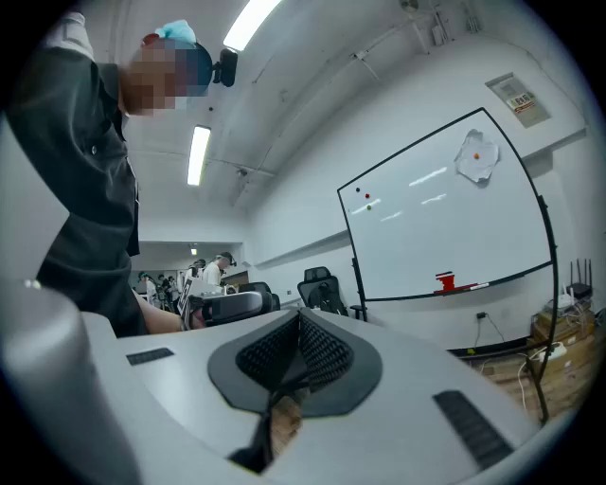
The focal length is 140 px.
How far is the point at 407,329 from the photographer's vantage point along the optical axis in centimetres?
104.1

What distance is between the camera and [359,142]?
54.13 inches

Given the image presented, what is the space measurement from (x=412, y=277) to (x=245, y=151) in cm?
266.1

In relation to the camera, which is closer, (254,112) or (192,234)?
(254,112)

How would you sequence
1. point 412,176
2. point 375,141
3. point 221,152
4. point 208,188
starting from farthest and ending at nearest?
1. point 208,188
2. point 221,152
3. point 375,141
4. point 412,176

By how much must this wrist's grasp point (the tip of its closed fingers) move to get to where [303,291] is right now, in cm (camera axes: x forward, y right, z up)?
(150.5, 1.2, -53.0)

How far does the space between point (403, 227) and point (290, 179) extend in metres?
2.004

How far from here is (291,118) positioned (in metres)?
1.605

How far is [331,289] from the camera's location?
1663mm

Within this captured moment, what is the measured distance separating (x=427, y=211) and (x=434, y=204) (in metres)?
0.058

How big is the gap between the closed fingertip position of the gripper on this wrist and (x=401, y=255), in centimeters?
91.0

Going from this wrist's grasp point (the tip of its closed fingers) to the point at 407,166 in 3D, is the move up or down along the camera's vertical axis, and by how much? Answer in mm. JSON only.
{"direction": "up", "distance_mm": 519}

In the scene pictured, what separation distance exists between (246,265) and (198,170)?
243.9cm

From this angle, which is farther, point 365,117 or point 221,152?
point 221,152

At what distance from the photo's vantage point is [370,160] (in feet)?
4.258

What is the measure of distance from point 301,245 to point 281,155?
62.45 inches

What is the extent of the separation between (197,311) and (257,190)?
128.77 inches

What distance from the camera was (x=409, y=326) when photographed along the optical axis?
1031 mm

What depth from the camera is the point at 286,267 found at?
8.348ft

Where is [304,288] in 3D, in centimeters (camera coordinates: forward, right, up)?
(162.5, 1.6, -55.3)

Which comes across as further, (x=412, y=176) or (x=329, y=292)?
(x=329, y=292)

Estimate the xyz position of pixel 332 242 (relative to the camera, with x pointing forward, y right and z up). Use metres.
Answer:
(1.813, 0.382, -0.025)

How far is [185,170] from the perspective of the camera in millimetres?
2063

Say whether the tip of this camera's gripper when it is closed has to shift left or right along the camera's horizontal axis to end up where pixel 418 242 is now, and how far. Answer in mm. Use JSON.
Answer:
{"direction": "right", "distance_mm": 675}

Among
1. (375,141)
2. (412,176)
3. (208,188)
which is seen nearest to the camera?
(412,176)

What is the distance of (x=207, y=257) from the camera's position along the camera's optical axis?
131.82 inches

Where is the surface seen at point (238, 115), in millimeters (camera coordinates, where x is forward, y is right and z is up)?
(1459, -871, 1693)
